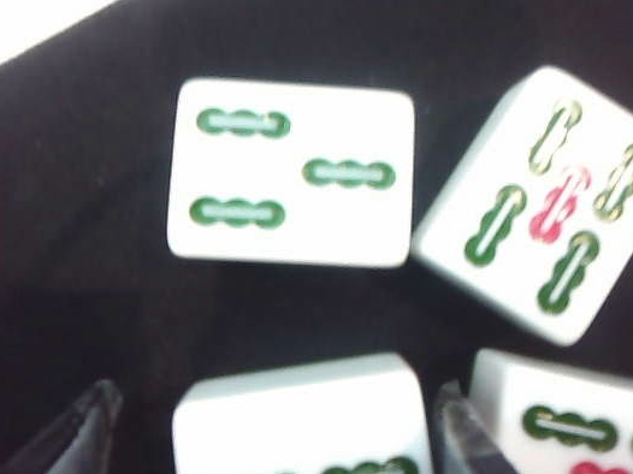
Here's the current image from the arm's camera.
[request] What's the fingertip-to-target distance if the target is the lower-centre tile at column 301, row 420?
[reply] 0.2in.
